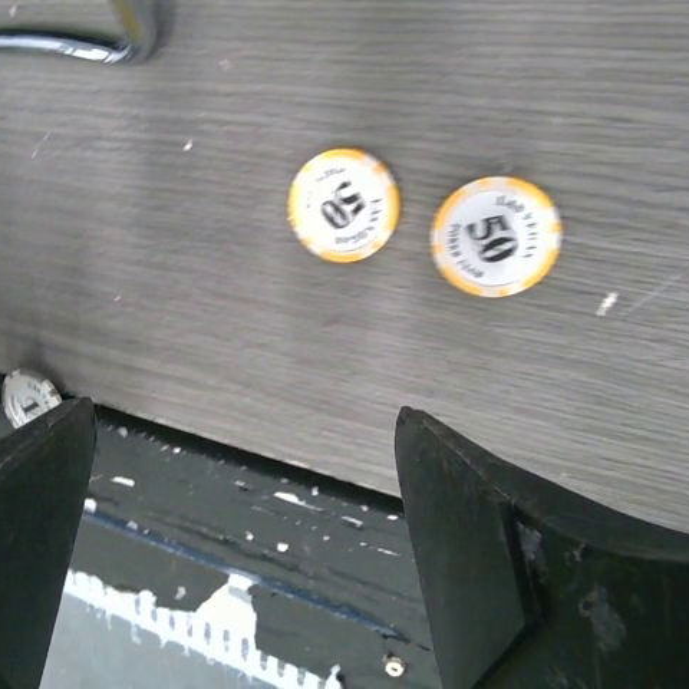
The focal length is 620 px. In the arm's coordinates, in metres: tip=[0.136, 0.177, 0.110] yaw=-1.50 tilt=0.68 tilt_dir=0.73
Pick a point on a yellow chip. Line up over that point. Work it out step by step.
Yellow chip: at (345, 207)
Where the gripper would land: (363, 306)
Error right in the image ≈ -0.008 m
Error up in the image ≈ 0.037 m
Image right, in the arm's axes = (cos(yaw), sin(yaw)) = (cos(-1.50), sin(-1.50)) = (0.071, -0.997)
Image up, in the arm's axes = (-sin(yaw), cos(yaw)) = (0.997, 0.071)
Move = error right × image right + error up × image up = -0.008 × (0.071, -0.997) + 0.037 × (0.997, 0.071) = (0.036, 0.011) m
New position = tip + move = (0.136, 0.177) + (0.036, 0.011) = (0.172, 0.188) m
Length of the move = √(0.036² + 0.011²) = 0.038 m
Lined up before moving (within 0.02 m)? 0.038 ≥ 0.02, so no
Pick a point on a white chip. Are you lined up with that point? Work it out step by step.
White chip: at (497, 228)
Where the gripper would land: (363, 306)
Error right in the image ≈ 0.043 m
Error up in the image ≈ 0.033 m
Image right, in the arm's axes = (cos(yaw), sin(yaw)) = (cos(-1.50), sin(-1.50)) = (0.071, -0.997)
Image up, in the arm's axes = (-sin(yaw), cos(yaw)) = (0.997, 0.071)
Move = error right × image right + error up × image up = 0.043 × (0.071, -0.997) + 0.033 × (0.997, 0.071) = (0.036, -0.041) m
New position = tip + move = (0.136, 0.177) + (0.036, -0.041) = (0.172, 0.136) m
Length of the move = √(0.036² + (-0.041)²) = 0.055 m
Lined up (within 0.02 m)? 0.055 ≥ 0.02, so no
